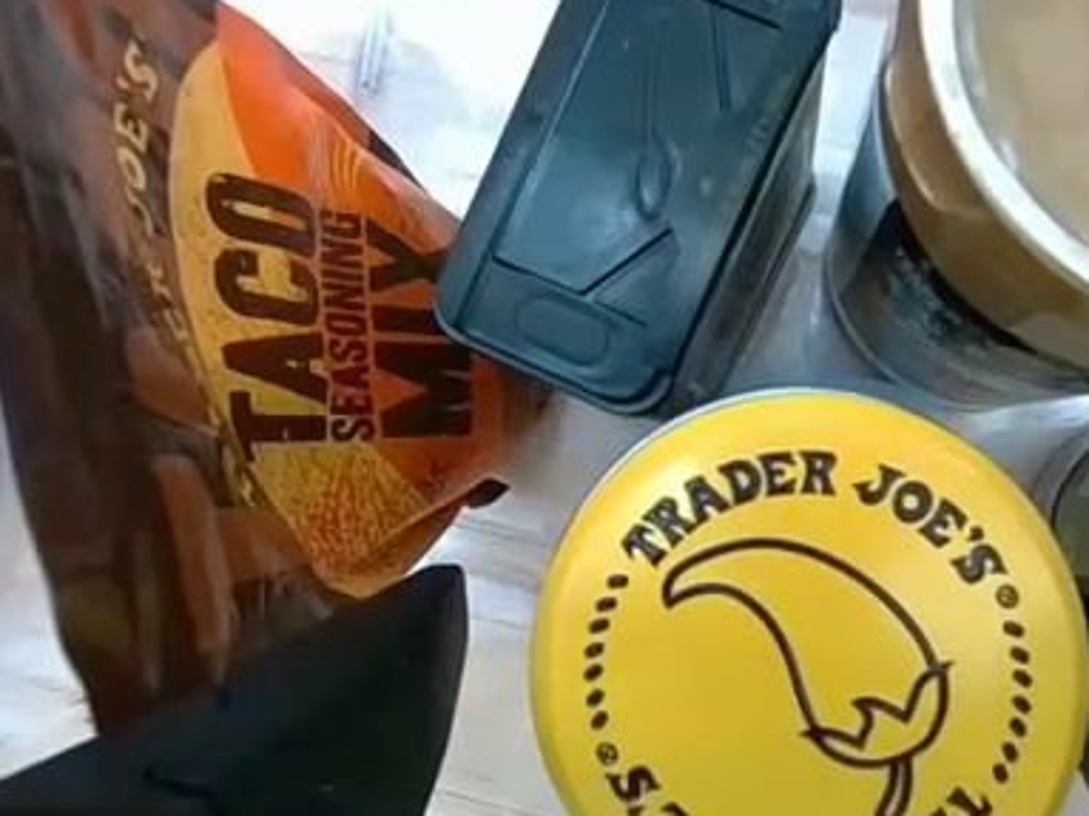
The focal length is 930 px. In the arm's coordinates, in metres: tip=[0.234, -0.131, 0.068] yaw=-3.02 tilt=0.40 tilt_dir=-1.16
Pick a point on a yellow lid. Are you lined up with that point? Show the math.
Yellow lid: pixel (817, 658)
Going straight down, the gripper lands at: (764, 612)
Offset right in the image ≈ 0.005 m
Offset up in the image ≈ 0.001 m
Image right, in the arm's axes = (cos(yaw), sin(yaw)) = (cos(-3.02), sin(-3.02)) = (-0.993, -0.121)
Image up, in the arm's axes = (-sin(yaw), cos(yaw)) = (0.121, -0.993)
Move = offset right × image right + offset up × image up = 0.005 × (-0.993, -0.121) + 0.001 × (0.121, -0.993) = (-0.005, -0.002) m
Goal = tip + move = (0.234, -0.131) + (-0.005, -0.002) = (0.229, -0.133) m
Distance to move = √((-0.005)² + (-0.002)²) = 0.005 m
Lined up (within 0.02 m)? 0.005 < 0.02, so yes
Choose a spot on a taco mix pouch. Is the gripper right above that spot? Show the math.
Taco mix pouch: pixel (260, 425)
Going straight down, the gripper lands at: (764, 612)
Offset right in the image ≈ -0.060 m
Offset up in the image ≈ 0.022 m
Image right, in the arm's axes = (cos(yaw), sin(yaw)) = (cos(-3.02), sin(-3.02)) = (-0.993, -0.121)
Image up, in the arm's axes = (-sin(yaw), cos(yaw)) = (0.121, -0.993)
Move = offset right × image right + offset up × image up = -0.060 × (-0.993, -0.121) + 0.022 × (0.121, -0.993) = (0.062, -0.015) m
Goal = tip + move = (0.234, -0.131) + (0.062, -0.015) = (0.296, -0.146) m
Distance to move = √(0.062² + (-0.015)²) = 0.064 m
Lined up (within 0.02 m)? 0.064 ≥ 0.02, so no
